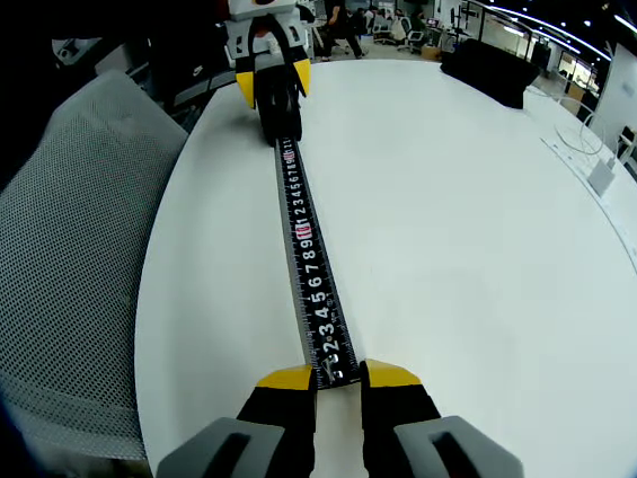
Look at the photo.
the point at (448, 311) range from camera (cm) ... 13.0
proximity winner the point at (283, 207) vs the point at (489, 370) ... point at (489, 370)
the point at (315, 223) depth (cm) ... 17.1
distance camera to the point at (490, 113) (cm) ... 29.6
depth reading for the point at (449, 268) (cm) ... 14.6
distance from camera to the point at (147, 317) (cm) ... 15.1
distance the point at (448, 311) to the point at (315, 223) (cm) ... 10.9
